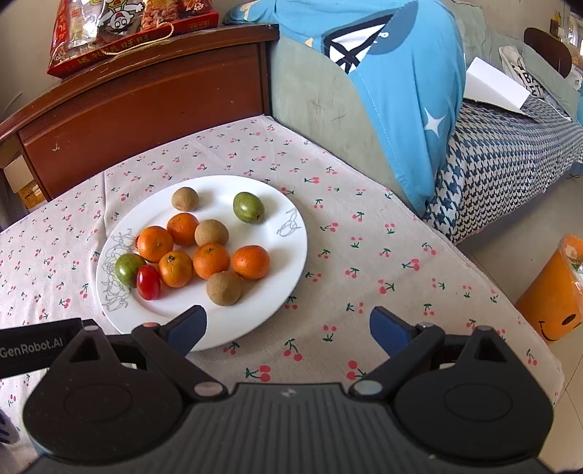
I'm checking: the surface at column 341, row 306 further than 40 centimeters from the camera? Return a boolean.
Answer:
false
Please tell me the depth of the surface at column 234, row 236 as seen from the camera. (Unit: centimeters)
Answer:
Around 25.2 centimeters.
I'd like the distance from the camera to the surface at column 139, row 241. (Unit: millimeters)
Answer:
Around 210 millimeters.
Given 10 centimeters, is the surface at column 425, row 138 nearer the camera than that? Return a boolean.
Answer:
false
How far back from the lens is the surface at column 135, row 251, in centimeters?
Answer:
24.1 centimeters.
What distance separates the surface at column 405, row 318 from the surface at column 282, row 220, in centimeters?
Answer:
They're about 14.0 centimeters apart.
